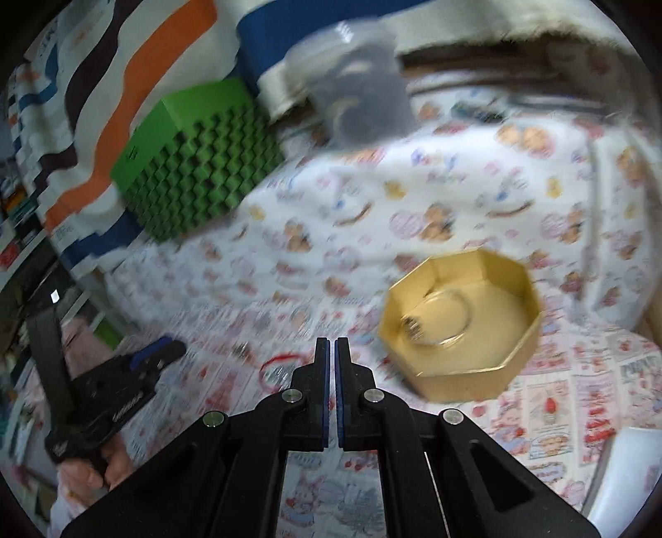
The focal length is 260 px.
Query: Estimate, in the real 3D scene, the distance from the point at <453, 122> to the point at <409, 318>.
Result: 0.171m
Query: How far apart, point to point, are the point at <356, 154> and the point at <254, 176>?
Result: 0.120m
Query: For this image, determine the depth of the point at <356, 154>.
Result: 0.178m
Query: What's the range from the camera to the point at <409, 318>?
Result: 0.203m
